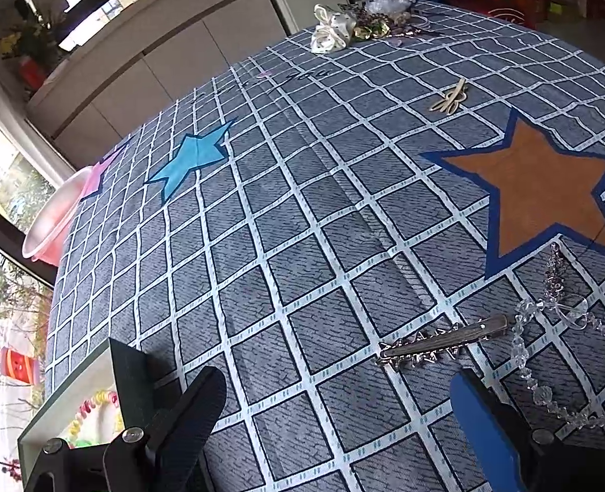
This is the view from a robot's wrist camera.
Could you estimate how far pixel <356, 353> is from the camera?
about 14.5 centimeters
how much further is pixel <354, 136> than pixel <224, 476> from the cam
about 11.0 centimeters
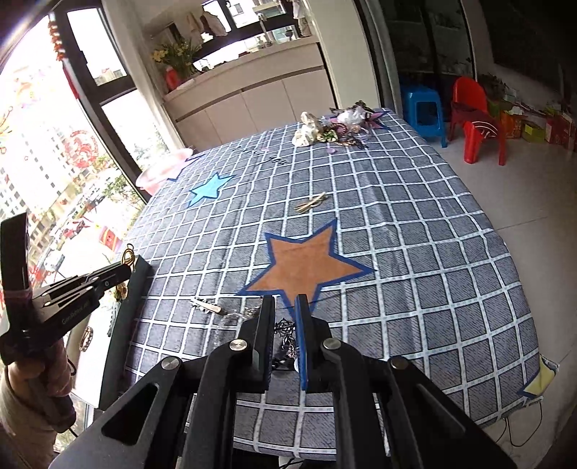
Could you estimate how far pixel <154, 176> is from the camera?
about 122.1 centimeters
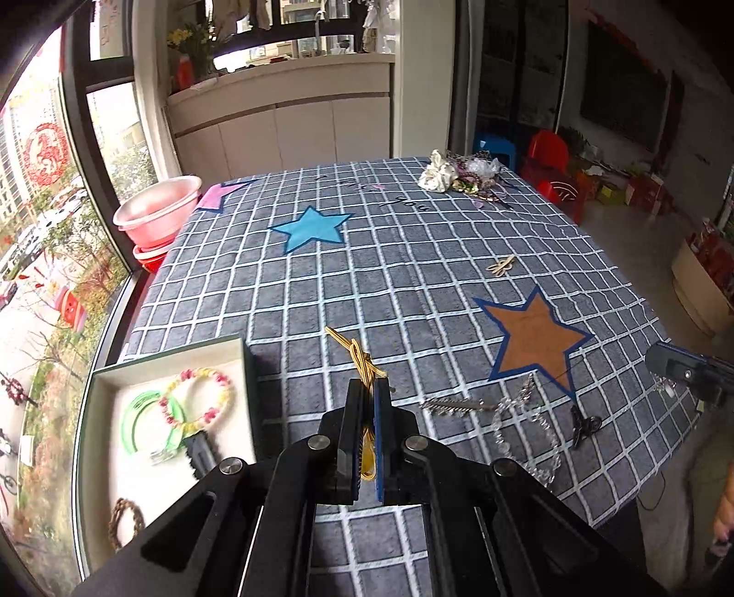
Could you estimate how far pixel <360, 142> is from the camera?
about 127.5 centimeters
